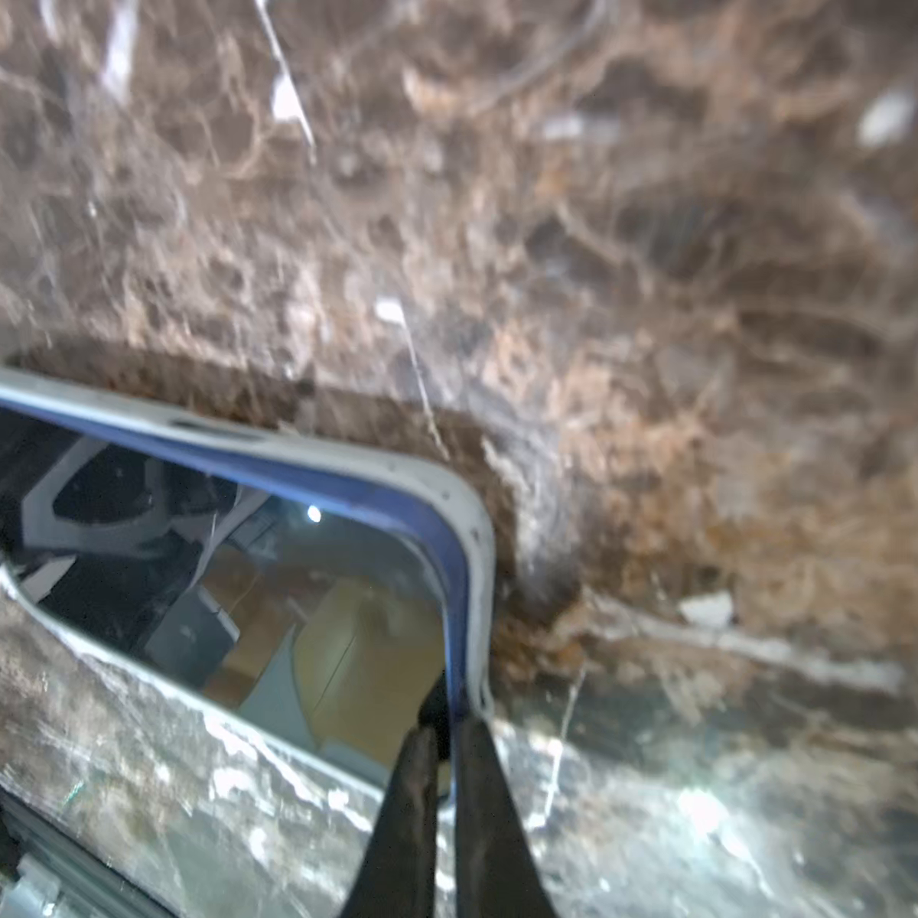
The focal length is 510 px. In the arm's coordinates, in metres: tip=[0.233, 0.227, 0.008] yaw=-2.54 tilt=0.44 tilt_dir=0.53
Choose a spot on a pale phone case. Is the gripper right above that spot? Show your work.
Pale phone case: at (473, 548)
Where the gripper would land: (466, 699)
Offset right in the image ~ 0.003 m
Offset up in the image ~ 0.038 m
Image right, in the arm's axes = (cos(yaw), sin(yaw)) = (cos(-2.54), sin(-2.54)) = (-0.824, -0.566)
Image up, in the arm's axes = (-sin(yaw), cos(yaw)) = (0.566, -0.824)
Move = offset right * image right + offset up * image up = 0.003 * (-0.824, -0.566) + 0.038 * (0.566, -0.824) = (0.019, -0.033) m
Target = tip + move = (0.233, 0.227) + (0.019, -0.033) = (0.252, 0.194) m
Length of the move = sqrt(0.019**2 + (-0.033)**2) = 0.038 m
Lined up (within 0.02 m)? 0.038 >= 0.02, so no
